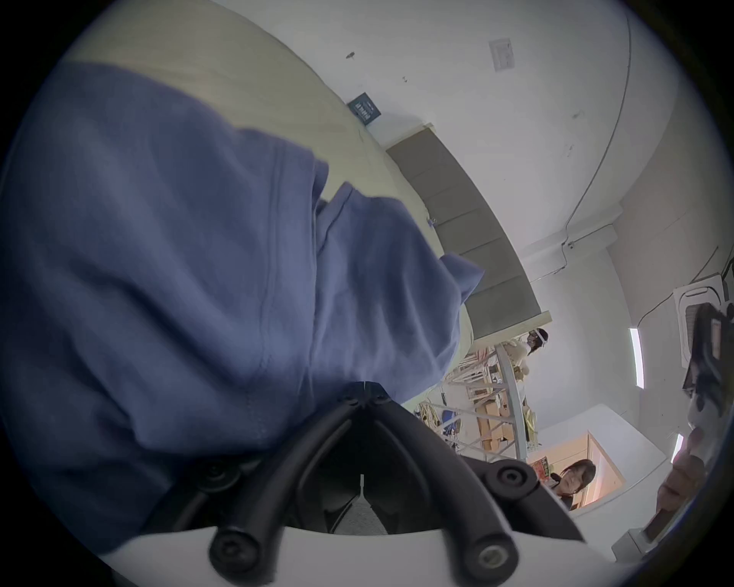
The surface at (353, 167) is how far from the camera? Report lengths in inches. About 12.5 inches.
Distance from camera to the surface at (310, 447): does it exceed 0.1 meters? No.
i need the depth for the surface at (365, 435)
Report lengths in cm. About 8.2 centimeters.
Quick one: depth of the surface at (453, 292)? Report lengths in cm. About 14.8 centimeters.
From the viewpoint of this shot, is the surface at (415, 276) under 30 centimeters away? Yes.
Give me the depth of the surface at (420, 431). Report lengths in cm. About 6.6 centimeters.
